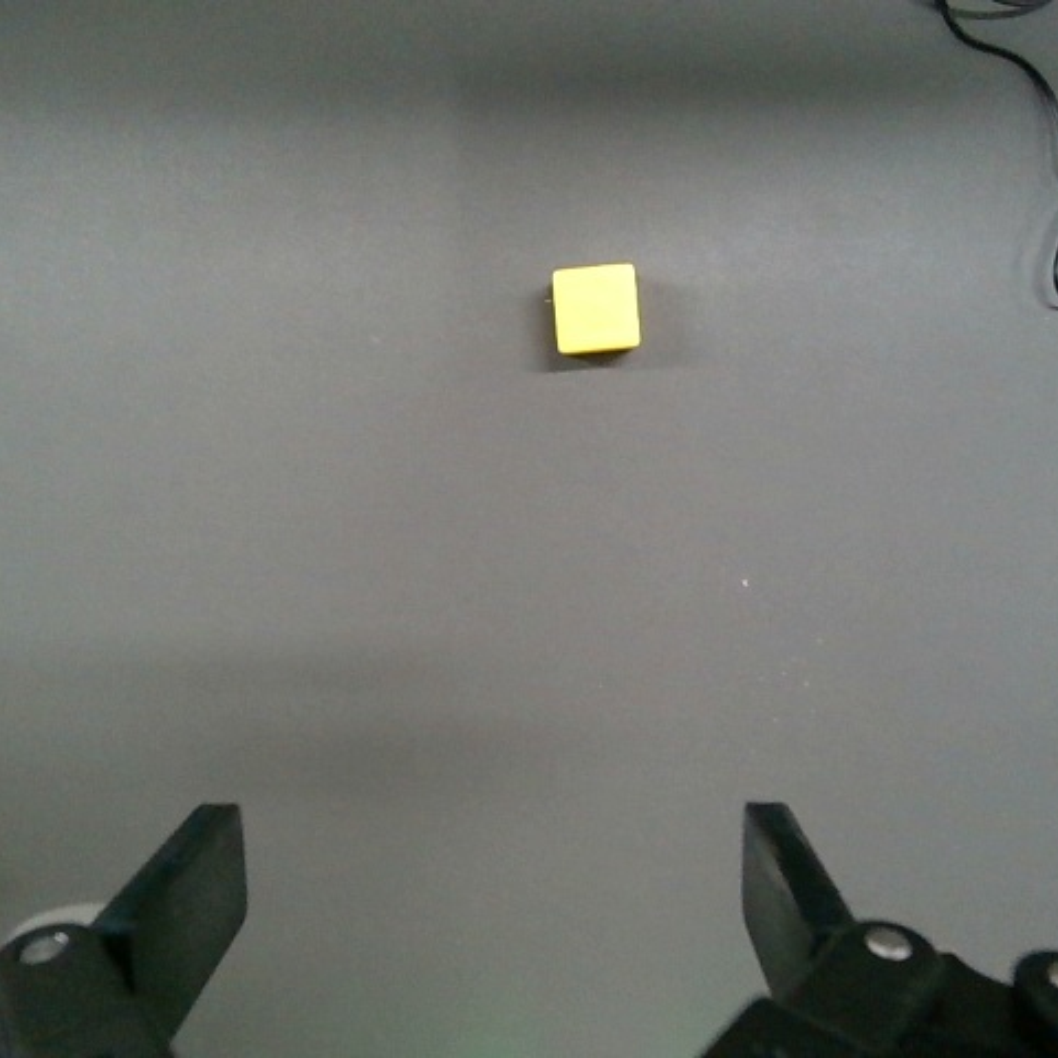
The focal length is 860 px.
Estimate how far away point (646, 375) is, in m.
0.572
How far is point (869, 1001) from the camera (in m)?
0.093
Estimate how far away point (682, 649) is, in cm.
60.1
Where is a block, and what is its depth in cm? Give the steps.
Location: (596, 309)
Edge pixels: (591, 264), (600, 356)
Span in pixels = √((600 − 591)² + (356 − 264)²) = 92 px
Actual span ≈ 5.6 cm
Distance from the camera = focal length × actual span / span in pixels = 860 × 5.6 / 92 = 52.3 cm
